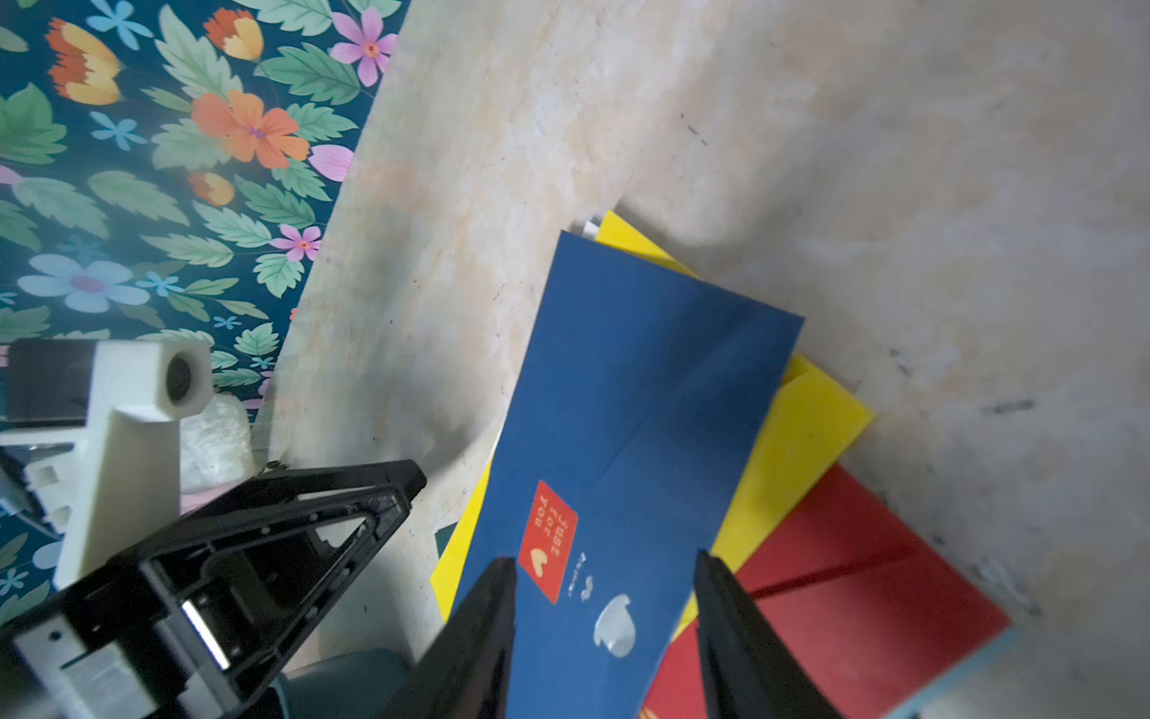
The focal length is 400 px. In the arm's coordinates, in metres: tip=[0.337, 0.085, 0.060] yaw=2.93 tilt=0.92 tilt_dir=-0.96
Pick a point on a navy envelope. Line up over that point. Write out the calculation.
Navy envelope: pixel (634, 386)
Where the gripper would land: (661, 549)
Gap right in the picture ≈ -0.009 m
Gap up in the picture ≈ 0.043 m
Picture right, in the arm's axes = (cos(yaw), sin(yaw)) = (cos(2.93), sin(2.93)) = (-0.978, 0.210)
Picture up, in the arm's axes = (-sin(yaw), cos(yaw)) = (-0.210, -0.978)
Move = gap right × picture right + gap up × picture up = -0.009 × (-0.978, 0.210) + 0.043 × (-0.210, -0.978) = (0.000, -0.044) m
New position = tip + move = (0.337, 0.085) + (0.000, -0.044) = (0.337, 0.041) m
Length of the move = √(0.000² + (-0.044)²) = 0.044 m
Lined up already (within 0.02 m)? 0.044 ≥ 0.02, so no
